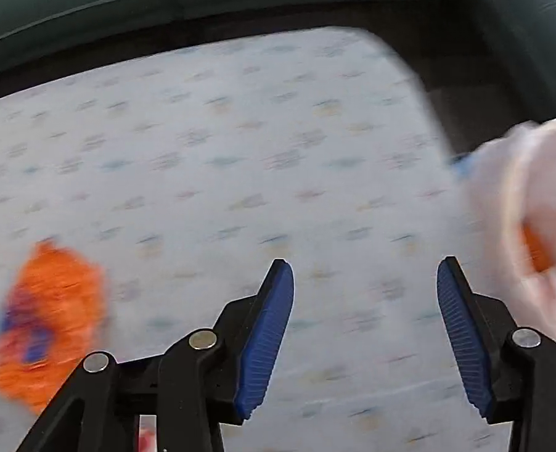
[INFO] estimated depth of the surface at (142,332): 259 millimetres
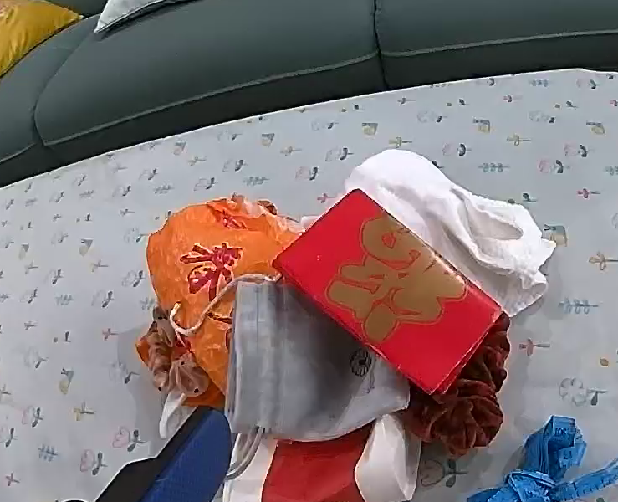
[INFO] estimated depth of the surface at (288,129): 483 millimetres
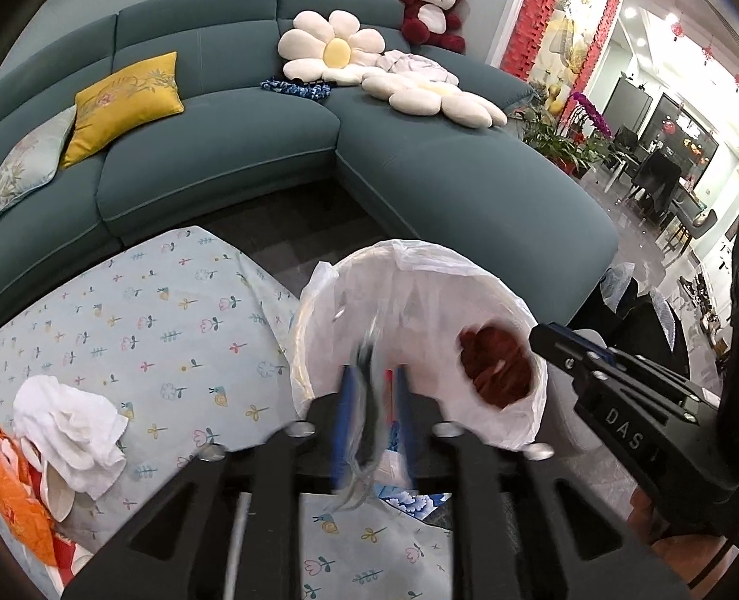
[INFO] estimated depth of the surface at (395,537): 177 millimetres
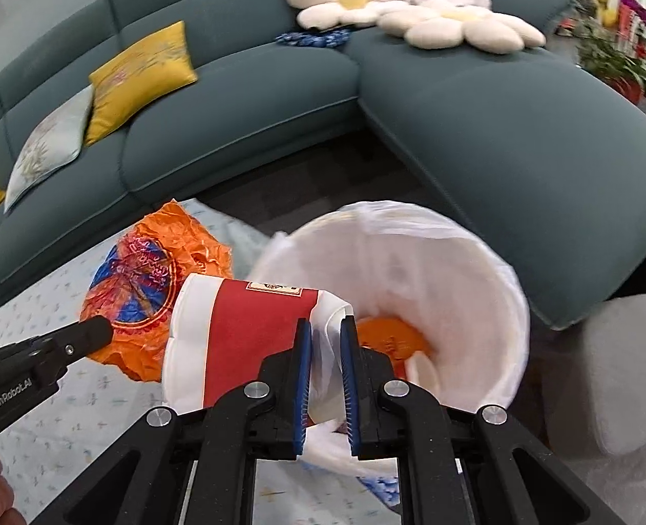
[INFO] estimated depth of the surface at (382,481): 382 millimetres
